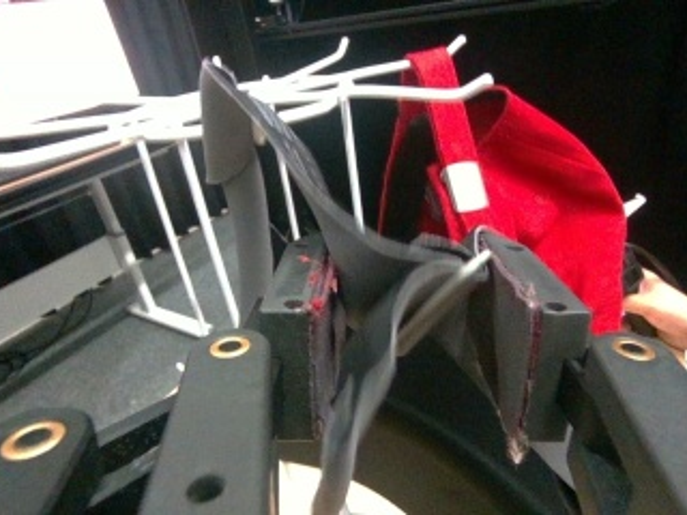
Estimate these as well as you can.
From the lens, pixel x=132, y=215 is about 2413 millimeters away.
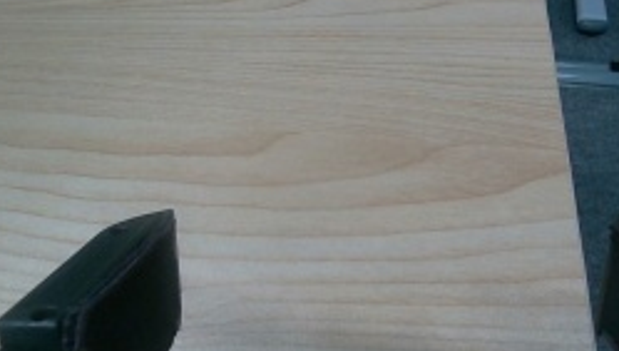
From the lens, pixel x=108, y=163 is about 187 millimeters away.
